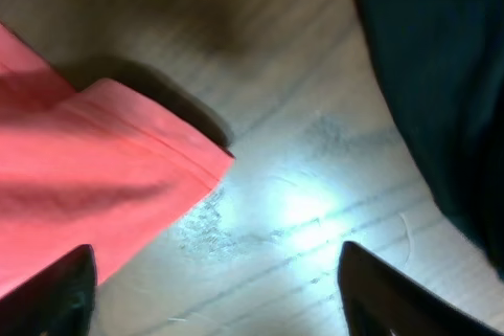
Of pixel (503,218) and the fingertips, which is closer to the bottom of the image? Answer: the fingertips
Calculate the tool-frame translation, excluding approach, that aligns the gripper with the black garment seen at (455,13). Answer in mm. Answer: right: 84 and up: 65
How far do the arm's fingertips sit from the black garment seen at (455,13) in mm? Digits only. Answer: 120
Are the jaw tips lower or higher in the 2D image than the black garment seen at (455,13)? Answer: lower
